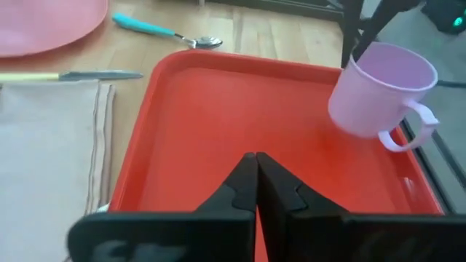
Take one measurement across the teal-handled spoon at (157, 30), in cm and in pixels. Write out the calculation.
Real size ≈ 18.7 cm
Edges: (112, 19), (217, 46)
Apparent size = √((217 − 112)² + (46 − 19)²) = 108 px
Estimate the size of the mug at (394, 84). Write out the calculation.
Real size ≈ 10.6 cm
Edges: (373, 137), (409, 50)
Apparent size = √((409 − 373)² + (137 − 50)²) = 94 px
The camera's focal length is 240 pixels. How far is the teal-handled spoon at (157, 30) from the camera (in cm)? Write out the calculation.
Depth = focal length × real size ÷ apparent size = 240 × 18.7 ÷ 108 = 41.6 cm
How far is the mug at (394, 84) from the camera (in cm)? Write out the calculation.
Depth = focal length × real size ÷ apparent size = 240 × 10.6 ÷ 94 = 27.1 cm
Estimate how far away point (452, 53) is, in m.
2.363
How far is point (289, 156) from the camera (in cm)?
30.3
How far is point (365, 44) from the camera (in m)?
0.252
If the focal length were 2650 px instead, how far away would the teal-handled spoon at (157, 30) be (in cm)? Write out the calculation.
Depth = focal length × real size ÷ apparent size = 2650 × 18.7 ÷ 108 = 458.8 cm
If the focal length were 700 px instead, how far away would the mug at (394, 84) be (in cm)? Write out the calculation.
Depth = focal length × real size ÷ apparent size = 700 × 10.6 ÷ 94 = 78.9 cm
